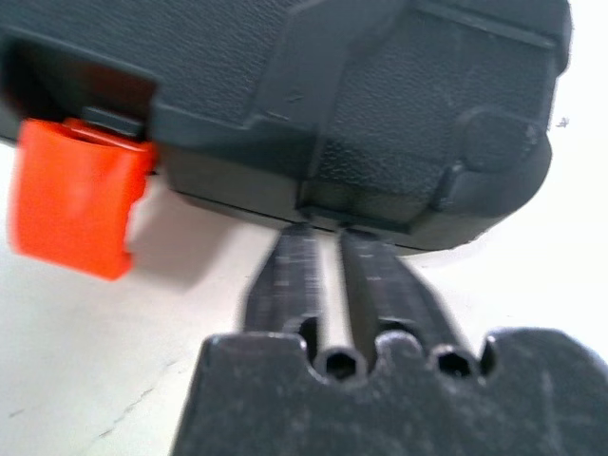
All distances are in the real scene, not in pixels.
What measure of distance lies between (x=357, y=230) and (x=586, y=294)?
0.335 feet

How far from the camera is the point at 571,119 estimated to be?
15.7cm

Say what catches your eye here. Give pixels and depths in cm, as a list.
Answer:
- latch (77, 195): 8.9 cm

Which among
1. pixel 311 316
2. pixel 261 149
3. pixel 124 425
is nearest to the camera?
pixel 311 316

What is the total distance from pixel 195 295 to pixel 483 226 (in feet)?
0.304

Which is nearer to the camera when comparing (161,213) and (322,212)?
(322,212)

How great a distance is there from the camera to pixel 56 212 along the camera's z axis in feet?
0.294

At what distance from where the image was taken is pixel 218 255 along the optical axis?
13.3cm

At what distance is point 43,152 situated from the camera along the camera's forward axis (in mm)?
87

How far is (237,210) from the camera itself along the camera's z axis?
0.122 m

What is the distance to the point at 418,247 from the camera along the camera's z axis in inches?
4.60

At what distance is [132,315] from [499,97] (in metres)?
0.126

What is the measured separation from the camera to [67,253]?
93 millimetres

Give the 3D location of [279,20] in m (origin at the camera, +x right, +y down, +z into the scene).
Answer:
(-0.005, -0.046, 0.083)

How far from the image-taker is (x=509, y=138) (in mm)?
91

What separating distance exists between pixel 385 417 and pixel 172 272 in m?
0.099

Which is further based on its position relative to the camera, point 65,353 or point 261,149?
point 65,353

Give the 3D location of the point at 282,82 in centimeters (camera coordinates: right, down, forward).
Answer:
(-0.4, -3.1, 8.1)
